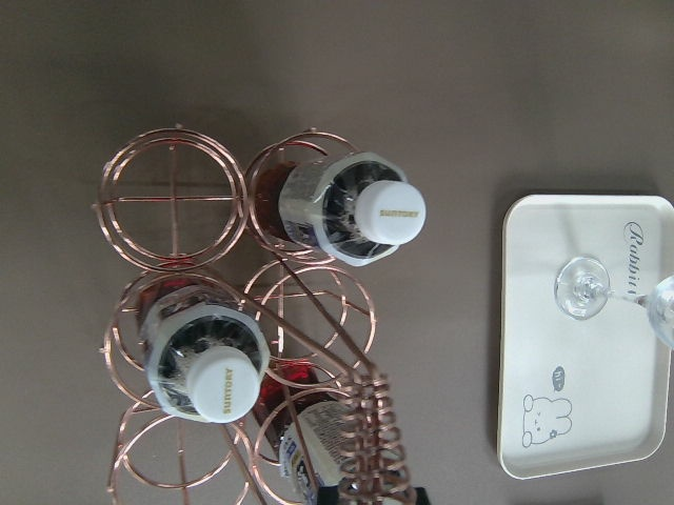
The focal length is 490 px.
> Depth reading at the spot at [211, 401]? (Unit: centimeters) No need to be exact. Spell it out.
twenty-three centimetres
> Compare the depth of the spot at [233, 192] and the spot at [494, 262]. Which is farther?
the spot at [494, 262]
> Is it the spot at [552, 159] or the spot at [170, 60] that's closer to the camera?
the spot at [170, 60]
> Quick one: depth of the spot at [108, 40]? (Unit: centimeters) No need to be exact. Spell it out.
forty-one centimetres
